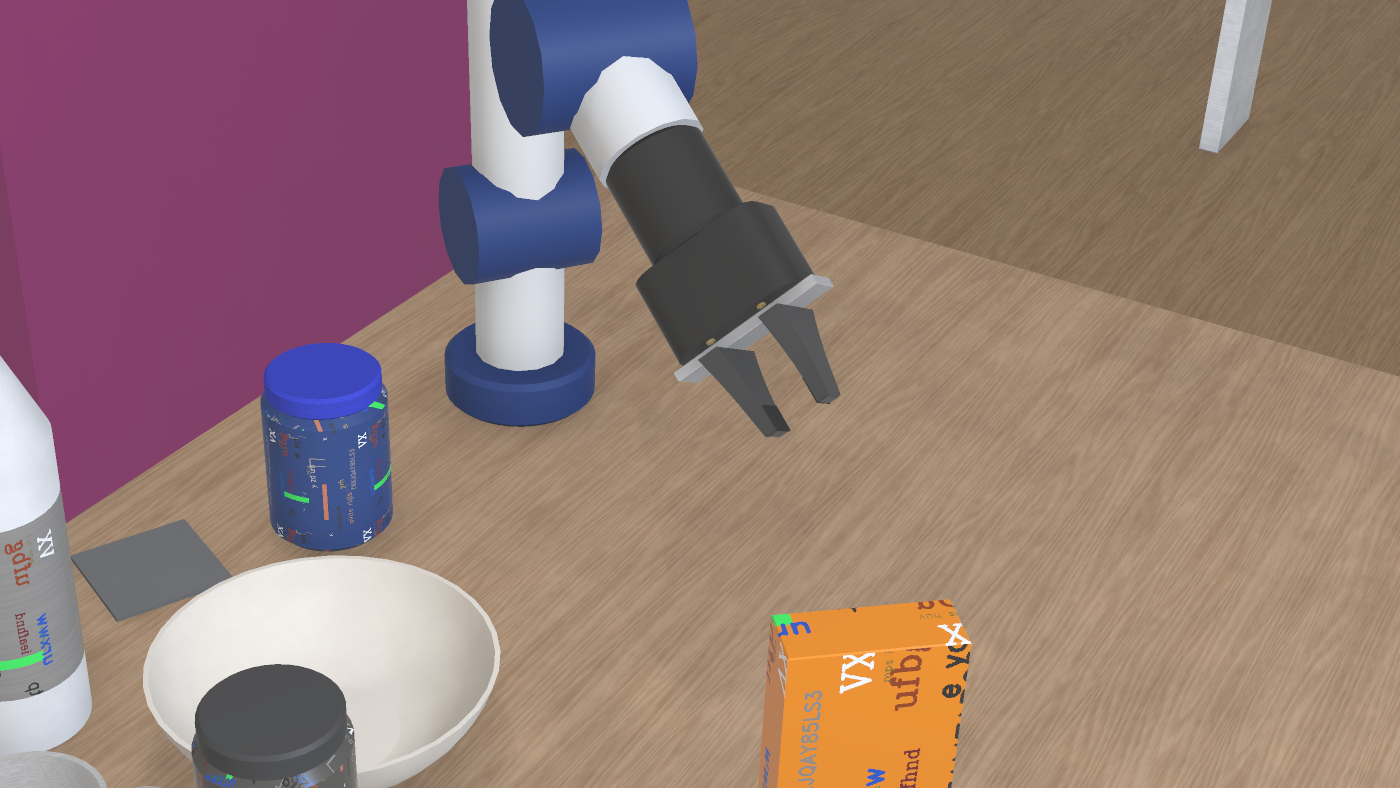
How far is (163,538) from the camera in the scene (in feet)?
4.27

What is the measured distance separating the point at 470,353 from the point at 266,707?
52.3cm

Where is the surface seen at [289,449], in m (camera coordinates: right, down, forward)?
(-0.254, 0.034, 1.259)

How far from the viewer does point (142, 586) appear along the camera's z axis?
125.8 centimetres

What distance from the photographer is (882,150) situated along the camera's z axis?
12.492 feet

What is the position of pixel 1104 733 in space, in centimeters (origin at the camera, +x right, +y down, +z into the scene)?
(23.5, 19.7, 118.2)

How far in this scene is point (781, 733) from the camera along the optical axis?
3.277 ft

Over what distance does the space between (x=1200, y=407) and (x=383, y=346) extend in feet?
2.00

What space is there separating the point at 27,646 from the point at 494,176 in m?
0.45

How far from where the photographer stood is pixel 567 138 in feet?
12.45

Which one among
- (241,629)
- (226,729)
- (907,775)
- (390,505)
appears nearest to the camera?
(226,729)

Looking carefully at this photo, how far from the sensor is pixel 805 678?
98.3cm

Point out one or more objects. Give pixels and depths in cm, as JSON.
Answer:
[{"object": "bowl", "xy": [349, 633], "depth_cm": 120.2}, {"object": "tile", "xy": [150, 569], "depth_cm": 127.4}]

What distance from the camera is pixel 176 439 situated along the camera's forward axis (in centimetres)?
219.3

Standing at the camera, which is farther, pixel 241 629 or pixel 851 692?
pixel 241 629

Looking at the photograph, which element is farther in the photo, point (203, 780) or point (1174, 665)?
point (1174, 665)

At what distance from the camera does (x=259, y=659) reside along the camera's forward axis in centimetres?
118.3

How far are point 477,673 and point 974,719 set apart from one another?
29.1 centimetres
